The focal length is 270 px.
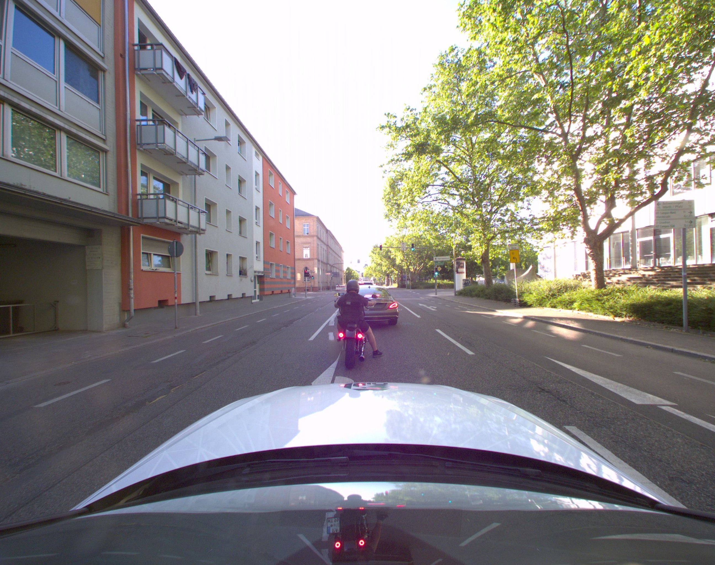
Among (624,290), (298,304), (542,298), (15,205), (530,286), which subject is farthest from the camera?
(298,304)

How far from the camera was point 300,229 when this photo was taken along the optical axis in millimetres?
48794

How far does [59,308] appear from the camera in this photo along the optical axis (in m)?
9.02

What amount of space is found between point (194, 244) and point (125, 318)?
4.77 metres

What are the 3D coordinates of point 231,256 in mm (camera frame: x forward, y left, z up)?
(17065, 8396, 1540)

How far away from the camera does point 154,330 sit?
9345mm

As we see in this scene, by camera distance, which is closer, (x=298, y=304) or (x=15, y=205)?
(x=15, y=205)

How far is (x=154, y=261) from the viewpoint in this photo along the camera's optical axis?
11285 mm

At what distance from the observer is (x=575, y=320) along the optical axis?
31.4 feet

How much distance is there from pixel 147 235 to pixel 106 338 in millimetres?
4286

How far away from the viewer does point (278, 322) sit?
1127 centimetres

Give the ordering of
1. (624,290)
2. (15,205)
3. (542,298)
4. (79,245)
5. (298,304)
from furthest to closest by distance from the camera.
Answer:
(298,304) > (542,298) > (624,290) > (79,245) > (15,205)

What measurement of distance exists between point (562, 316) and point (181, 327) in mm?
14681

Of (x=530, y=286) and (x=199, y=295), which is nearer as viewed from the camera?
(x=199, y=295)

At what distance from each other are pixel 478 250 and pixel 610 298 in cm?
1199

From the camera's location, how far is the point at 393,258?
69315mm

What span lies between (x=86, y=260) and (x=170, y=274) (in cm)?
285

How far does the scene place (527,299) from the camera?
1423cm

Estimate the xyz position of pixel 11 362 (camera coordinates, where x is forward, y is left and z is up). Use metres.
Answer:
(5.63, 7.38, -1.70)

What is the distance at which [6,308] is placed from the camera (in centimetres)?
854

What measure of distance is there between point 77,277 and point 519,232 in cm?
2325

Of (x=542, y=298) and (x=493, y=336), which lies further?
(x=542, y=298)

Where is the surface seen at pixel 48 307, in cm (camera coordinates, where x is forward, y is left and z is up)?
(908, 1066, -90)
